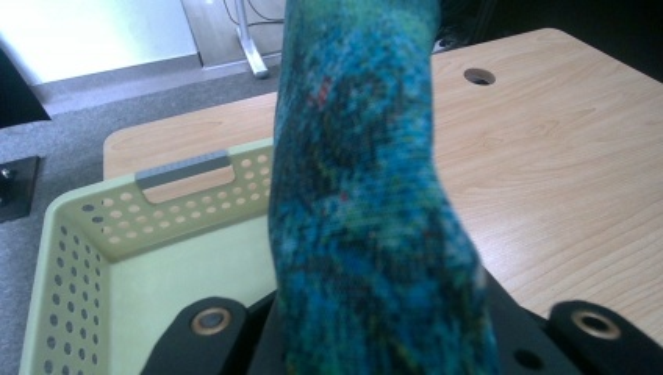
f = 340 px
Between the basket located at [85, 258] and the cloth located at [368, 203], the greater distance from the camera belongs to the basket.
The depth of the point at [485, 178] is 398mm.
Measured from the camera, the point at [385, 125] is 63mm away.
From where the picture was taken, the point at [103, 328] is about 274mm away.
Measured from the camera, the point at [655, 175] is 402mm away.
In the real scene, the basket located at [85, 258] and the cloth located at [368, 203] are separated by 313mm, point to point.
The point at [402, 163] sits 60mm from the camera.
